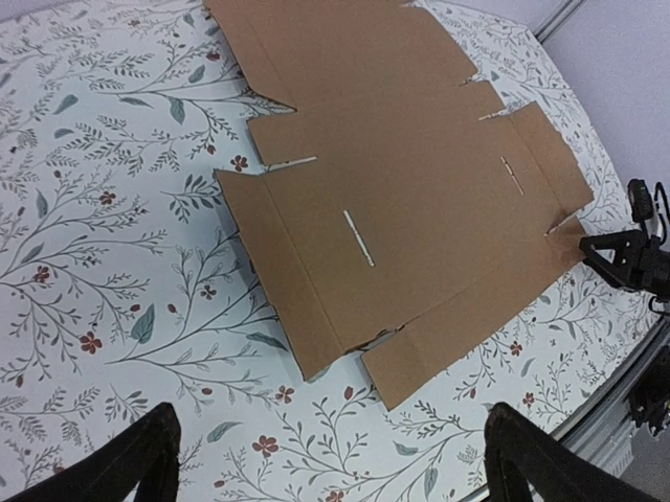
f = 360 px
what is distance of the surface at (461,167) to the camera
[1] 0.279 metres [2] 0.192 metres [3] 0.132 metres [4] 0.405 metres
[4]

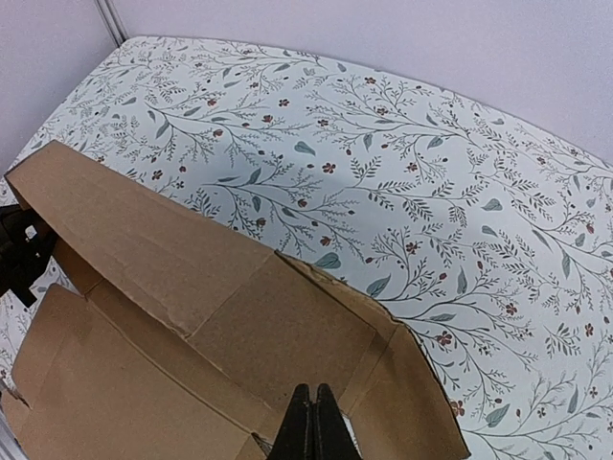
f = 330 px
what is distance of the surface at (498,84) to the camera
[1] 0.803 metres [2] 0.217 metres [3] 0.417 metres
[3]

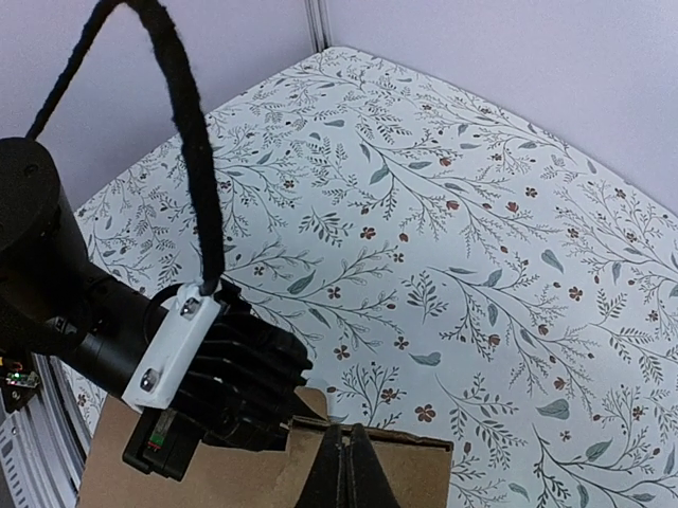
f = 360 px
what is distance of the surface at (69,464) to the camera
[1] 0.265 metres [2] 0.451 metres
[1]

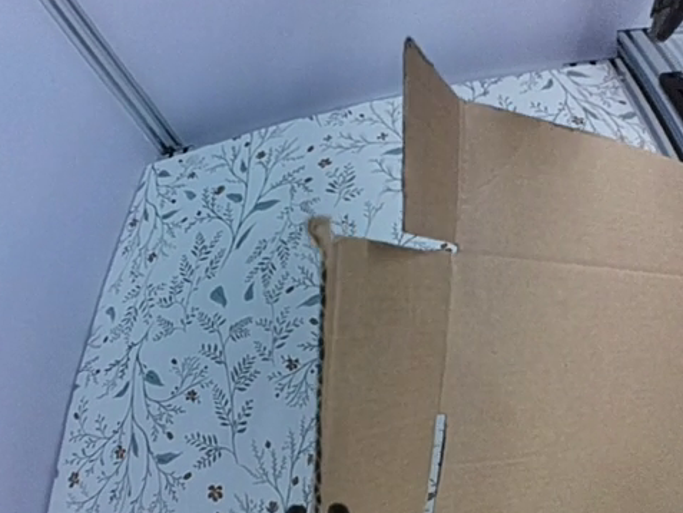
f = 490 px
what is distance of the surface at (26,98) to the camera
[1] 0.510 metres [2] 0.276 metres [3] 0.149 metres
[1]

